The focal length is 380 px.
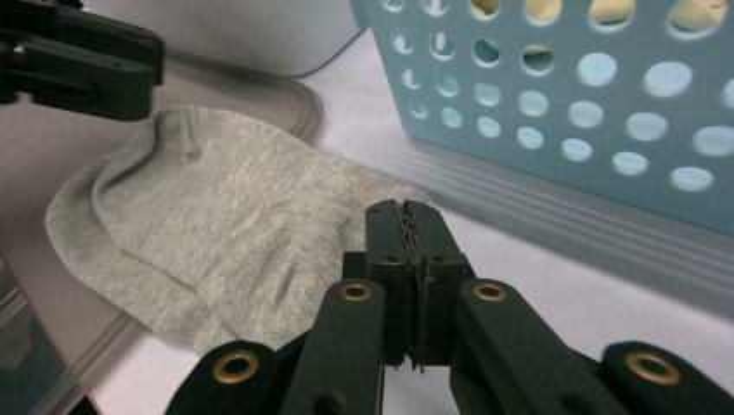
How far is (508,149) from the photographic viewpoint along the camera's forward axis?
139mm

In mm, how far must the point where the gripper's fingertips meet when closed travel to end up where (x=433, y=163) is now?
60

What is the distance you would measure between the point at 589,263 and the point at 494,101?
61 mm

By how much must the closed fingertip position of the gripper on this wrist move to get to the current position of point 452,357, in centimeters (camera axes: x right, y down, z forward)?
(0.8, 2.3, -3.9)

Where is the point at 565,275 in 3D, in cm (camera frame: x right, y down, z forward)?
(6.4, 2.2, 12.1)

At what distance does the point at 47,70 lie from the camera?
0.14 meters

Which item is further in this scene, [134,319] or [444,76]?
[134,319]

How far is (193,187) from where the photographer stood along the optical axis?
18.1cm

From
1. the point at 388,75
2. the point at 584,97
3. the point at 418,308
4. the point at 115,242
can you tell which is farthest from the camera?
the point at 115,242

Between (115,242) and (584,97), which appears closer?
(584,97)

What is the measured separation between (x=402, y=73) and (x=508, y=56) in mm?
43

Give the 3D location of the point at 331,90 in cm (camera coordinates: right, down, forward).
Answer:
(-1.9, -6.6, 21.2)

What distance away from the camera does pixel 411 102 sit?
15.2 cm

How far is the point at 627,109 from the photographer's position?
99 mm

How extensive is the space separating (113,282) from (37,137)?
187 mm

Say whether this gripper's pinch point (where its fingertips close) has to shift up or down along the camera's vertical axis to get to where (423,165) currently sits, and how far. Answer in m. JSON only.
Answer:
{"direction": "up", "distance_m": 0.025}

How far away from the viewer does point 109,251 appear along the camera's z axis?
0.570ft

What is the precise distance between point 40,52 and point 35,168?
6.15 inches

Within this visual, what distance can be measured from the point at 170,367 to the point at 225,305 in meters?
0.04

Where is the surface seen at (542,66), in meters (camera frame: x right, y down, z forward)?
(0.051, -0.041, 0.108)

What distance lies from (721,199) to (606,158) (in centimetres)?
3.0

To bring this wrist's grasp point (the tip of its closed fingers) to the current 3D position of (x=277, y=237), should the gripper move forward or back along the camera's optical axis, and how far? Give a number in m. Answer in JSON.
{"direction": "forward", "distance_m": 0.030}

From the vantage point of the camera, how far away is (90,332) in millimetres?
156

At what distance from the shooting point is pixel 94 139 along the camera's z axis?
0.815 feet

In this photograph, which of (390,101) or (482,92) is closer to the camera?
(482,92)

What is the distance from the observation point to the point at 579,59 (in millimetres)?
96

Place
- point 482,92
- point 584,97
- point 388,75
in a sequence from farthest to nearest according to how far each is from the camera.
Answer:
point 388,75 → point 482,92 → point 584,97
